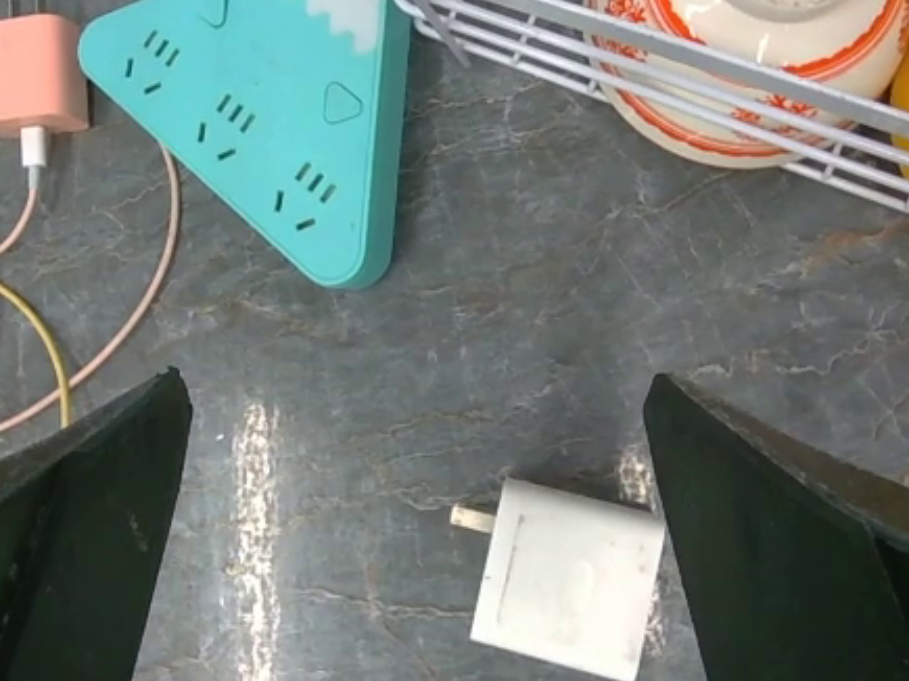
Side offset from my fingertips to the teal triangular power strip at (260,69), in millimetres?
Best guess: 58 millimetres to the left.
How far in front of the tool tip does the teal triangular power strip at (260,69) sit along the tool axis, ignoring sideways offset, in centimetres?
17.5 centimetres forward.
